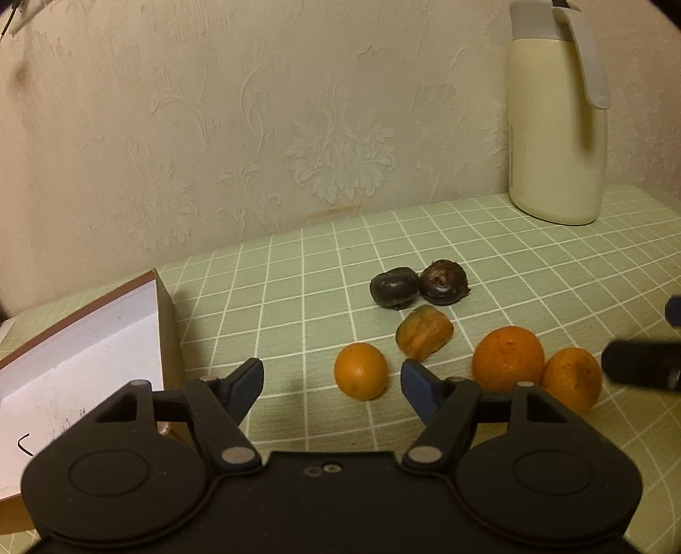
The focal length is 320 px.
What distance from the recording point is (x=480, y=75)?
1.025 feet

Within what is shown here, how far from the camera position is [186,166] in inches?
13.78

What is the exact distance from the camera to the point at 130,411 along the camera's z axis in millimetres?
78

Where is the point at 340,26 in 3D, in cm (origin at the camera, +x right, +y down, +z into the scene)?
(0.6, -30.3, 27.5)

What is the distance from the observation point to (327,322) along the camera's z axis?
244mm

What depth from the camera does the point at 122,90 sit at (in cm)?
27.5

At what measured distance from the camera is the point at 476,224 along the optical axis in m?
0.33

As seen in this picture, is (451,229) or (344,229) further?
(344,229)

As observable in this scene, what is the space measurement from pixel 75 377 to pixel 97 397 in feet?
0.20

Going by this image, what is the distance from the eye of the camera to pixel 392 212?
37.8 cm

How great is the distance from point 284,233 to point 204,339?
0.18 m

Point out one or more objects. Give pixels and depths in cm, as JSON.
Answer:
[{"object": "open cardboard box", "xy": [84, 341], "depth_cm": 26.3}, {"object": "tall cream thermos jug", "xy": [554, 119], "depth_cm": 23.4}, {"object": "brownish-orange fruit", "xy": [425, 338], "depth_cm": 18.0}]

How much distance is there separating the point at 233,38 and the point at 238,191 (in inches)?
7.87

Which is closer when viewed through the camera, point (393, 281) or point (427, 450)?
point (427, 450)

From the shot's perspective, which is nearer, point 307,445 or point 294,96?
point 307,445

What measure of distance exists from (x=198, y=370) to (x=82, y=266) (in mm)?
368

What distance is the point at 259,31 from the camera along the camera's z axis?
269mm

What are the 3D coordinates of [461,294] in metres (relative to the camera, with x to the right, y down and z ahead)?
(0.096, 0.005, 0.229)
